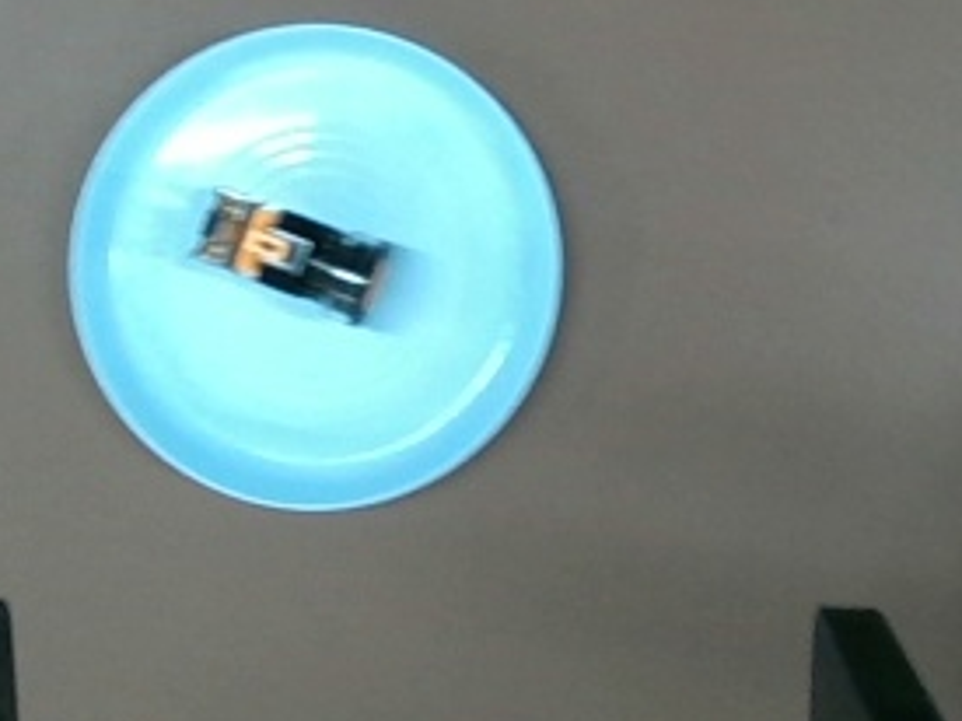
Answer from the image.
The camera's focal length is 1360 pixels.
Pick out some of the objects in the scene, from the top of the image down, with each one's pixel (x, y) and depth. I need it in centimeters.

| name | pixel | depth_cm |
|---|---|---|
| black and orange battery | [337, 271] | 51.1 |
| light blue plate | [250, 393] | 53.1 |

